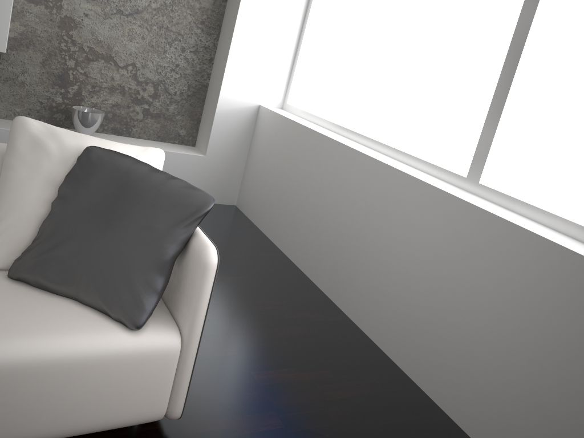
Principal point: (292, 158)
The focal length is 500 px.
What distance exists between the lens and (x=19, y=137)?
1.74 metres

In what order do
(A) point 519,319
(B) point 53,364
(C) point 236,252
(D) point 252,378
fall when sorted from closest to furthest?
(B) point 53,364 → (A) point 519,319 → (D) point 252,378 → (C) point 236,252

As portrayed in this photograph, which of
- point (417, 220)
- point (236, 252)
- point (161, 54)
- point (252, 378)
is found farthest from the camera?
point (161, 54)

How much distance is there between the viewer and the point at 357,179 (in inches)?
112

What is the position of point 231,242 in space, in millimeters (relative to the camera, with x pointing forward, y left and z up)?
(3388, 410, -566)

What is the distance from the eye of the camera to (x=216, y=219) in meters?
3.76

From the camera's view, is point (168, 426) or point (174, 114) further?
point (174, 114)

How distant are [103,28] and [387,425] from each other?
10.2 feet

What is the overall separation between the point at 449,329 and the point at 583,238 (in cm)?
66

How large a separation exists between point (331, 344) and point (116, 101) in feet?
8.02

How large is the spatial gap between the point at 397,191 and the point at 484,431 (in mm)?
1100

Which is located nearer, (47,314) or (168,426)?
(47,314)

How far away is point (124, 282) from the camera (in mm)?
1529

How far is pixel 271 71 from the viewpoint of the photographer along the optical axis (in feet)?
13.2

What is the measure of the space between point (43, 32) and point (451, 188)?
2882 mm

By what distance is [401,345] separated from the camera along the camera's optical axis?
239 centimetres

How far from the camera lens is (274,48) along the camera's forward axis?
3.98 m

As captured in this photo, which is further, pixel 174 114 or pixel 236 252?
pixel 174 114

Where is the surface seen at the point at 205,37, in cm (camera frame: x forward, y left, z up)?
(398, 69, 96)

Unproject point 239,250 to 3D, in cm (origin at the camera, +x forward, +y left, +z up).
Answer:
(329, 35, -60)

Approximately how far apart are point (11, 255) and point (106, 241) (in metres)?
0.35

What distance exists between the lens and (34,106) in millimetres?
3564

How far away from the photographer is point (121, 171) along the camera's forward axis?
1.69 metres
